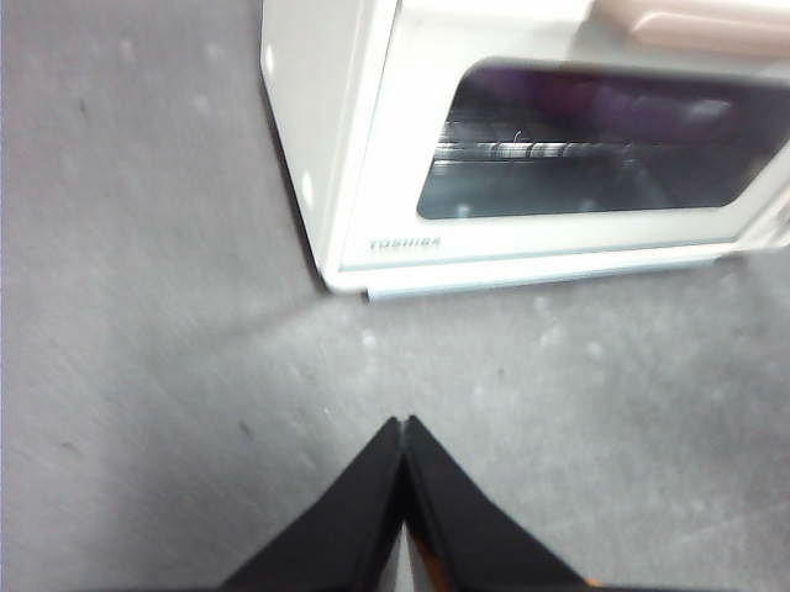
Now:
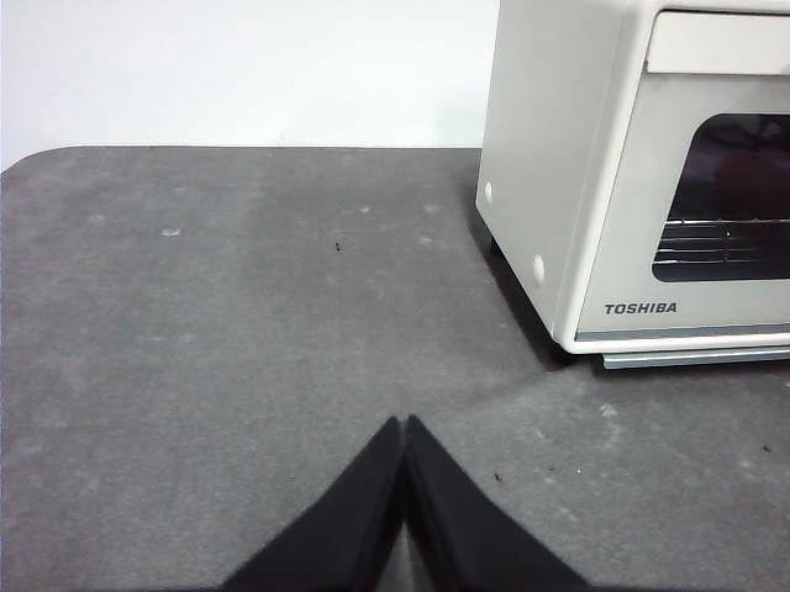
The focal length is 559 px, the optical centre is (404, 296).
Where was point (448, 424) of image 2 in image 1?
[197, 366]
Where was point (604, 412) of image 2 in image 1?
[364, 339]
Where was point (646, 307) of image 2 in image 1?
[411, 242]
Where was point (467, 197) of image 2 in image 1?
[258, 40]
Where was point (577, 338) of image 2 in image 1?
[340, 270]
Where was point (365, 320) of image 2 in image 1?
[111, 223]
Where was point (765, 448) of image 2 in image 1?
[500, 371]
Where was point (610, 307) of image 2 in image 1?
[374, 242]
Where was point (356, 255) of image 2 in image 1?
[106, 122]
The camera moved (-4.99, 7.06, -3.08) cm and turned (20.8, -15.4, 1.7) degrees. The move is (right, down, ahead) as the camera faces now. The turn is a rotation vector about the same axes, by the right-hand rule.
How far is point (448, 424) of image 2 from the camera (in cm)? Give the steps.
In image 1: (197, 366)
Lens distortion: small
Without the rotation = (197, 366) rotated by (-20.8, 15.4, -1.7) degrees = (348, 586)
Disparity in y = 586 − 424 = 162 px
Pixels from centre = 586 − 296 = 290 px
Depth = (focal length × move down − pixels from centre × move ahead) ÷ disparity = (559 × 7.06 − 290 × (-3.08)) ÷ 162 = (3946.54 − (-893.2)) ÷ 162 = 4839.74 ÷ 162 = 29.9 cm
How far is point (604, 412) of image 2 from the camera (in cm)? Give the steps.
In image 1: (364, 339)
Lens distortion: small
Without the rotation = (364, 339) rotated by (-20.8, 15.4, -1.7) degrees = (526, 562)
Disparity in y = 562 − 412 = 150 px
Pixels from centre = 562 − 296 = 266 px
Depth = (focal length × move down − pixels from centre × move ahead) ÷ disparity = (559 × 7.06 − 266 × (-3.08)) ÷ 150 = (3946.54 − (-819.28)) ÷ 150 = 4765.82 ÷ 150 = 31.8 cm
